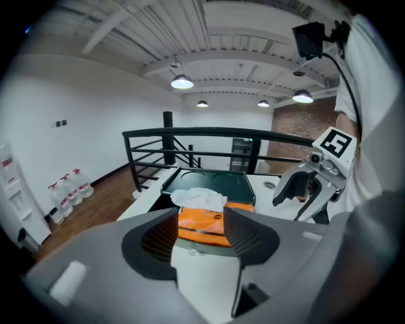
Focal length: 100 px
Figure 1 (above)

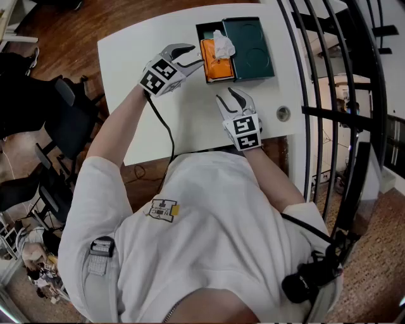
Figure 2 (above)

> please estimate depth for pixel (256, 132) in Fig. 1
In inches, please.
approx. 29.1 in
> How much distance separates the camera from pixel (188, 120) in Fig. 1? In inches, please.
approx. 169.0 in
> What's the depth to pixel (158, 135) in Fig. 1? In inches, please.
approx. 35.9 in
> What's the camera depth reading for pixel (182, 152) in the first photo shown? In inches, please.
approx. 38.4 in
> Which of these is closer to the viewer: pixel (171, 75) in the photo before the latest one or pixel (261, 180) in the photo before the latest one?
pixel (261, 180) in the photo before the latest one
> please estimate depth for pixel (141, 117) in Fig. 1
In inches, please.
approx. 91.2 in
